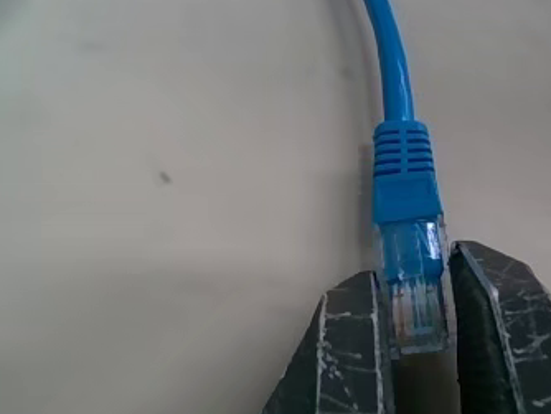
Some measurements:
Operator: Say the depth of pixel (207, 195).
Robot: 4.5 inches
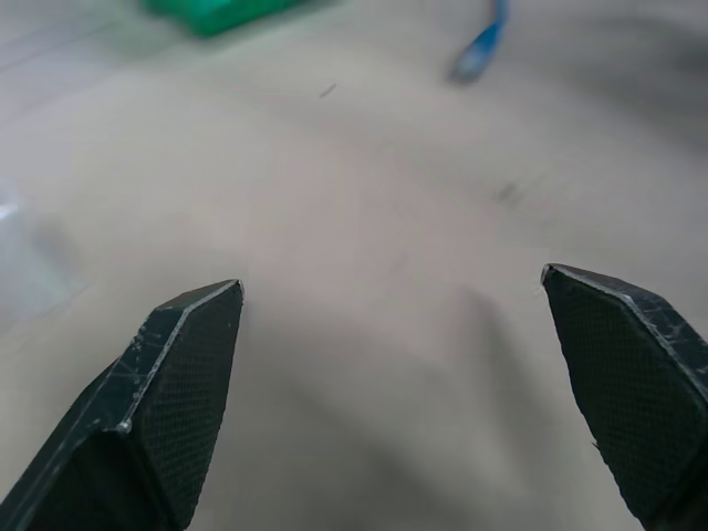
Operator: Say the depth of pixel (29, 246).
Robot: 5.3 inches
